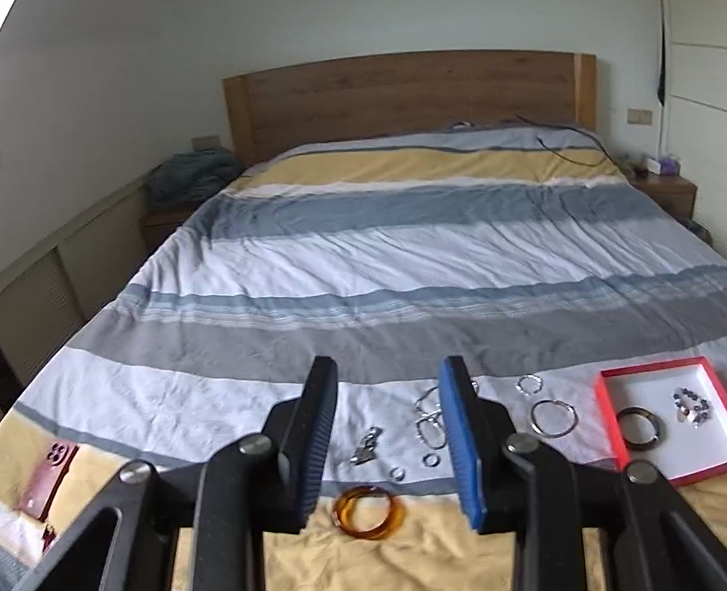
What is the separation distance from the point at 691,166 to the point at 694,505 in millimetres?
1938

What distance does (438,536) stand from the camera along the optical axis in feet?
1.315

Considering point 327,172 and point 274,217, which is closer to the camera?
point 274,217

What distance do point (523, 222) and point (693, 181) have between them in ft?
4.360

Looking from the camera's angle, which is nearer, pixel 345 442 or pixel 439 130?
pixel 345 442

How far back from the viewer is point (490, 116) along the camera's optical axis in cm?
173.3

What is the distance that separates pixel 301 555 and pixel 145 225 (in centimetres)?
184.7

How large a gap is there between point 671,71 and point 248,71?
2.255 metres

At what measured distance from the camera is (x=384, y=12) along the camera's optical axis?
1.573 meters

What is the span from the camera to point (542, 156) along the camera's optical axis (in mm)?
1456

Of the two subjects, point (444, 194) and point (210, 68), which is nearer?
point (444, 194)

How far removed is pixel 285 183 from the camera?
1.535 m

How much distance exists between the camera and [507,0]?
4.838 feet

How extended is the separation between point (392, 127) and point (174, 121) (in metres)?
1.203

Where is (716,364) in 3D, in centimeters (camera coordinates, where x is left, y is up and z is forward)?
(-60.2, -13.7, 49.8)

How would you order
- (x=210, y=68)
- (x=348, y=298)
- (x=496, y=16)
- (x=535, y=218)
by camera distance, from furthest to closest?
(x=210, y=68) > (x=496, y=16) > (x=535, y=218) > (x=348, y=298)

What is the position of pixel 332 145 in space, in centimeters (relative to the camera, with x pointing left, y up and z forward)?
(13.8, 63.1, 163.9)

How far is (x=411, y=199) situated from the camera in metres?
1.292

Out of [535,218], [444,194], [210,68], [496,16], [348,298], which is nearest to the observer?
[348,298]

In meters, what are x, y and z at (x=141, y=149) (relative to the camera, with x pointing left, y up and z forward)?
(1.163, 0.722, 1.782)

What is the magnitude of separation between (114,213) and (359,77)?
4.323ft

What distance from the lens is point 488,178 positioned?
1424 mm

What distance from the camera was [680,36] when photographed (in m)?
1.267
